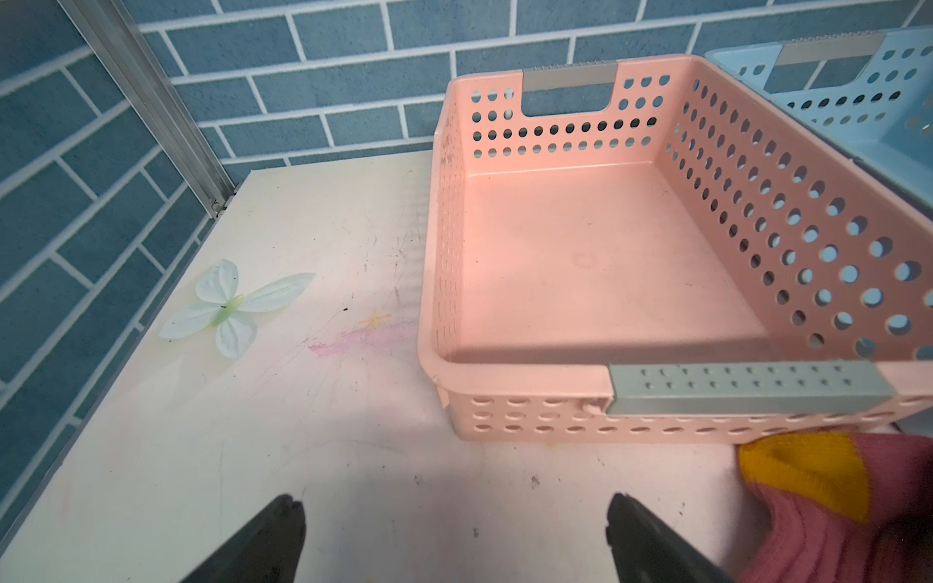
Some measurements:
sensor-to-pink basket at <665, 239> distance: 25.8 centimetres
vertical aim offset for the pink basket at <665, 239>, gripper frame: up: 1.9 centimetres
the pink basket at <665, 239> lateral displacement from the gripper axis: right: 16.6 centimetres
